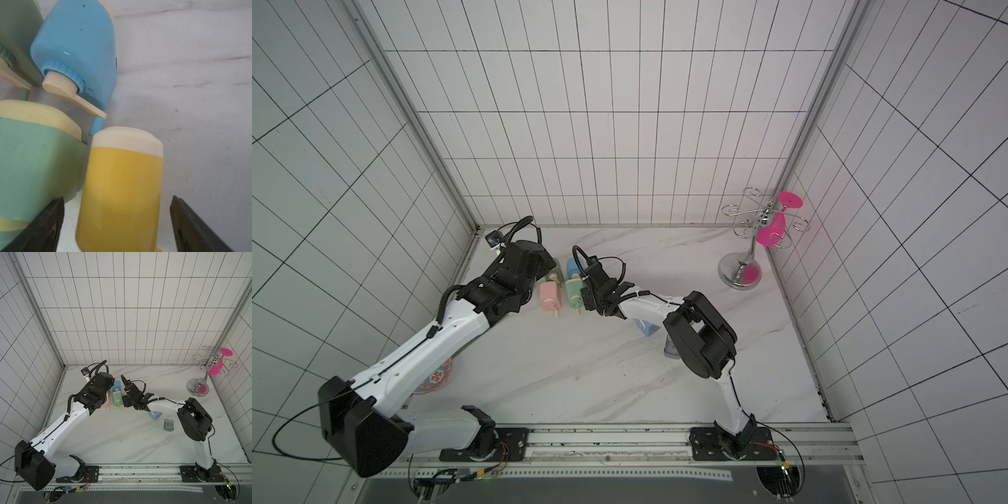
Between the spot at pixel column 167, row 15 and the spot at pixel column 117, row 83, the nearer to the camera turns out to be the spot at pixel column 117, row 83.
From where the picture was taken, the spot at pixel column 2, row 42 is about 4.3 in away.
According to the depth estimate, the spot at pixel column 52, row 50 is 3.6 in from the camera.
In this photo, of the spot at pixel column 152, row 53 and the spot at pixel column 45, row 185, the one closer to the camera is the spot at pixel column 45, row 185.
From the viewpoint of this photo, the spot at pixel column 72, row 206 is 5.5 in away.
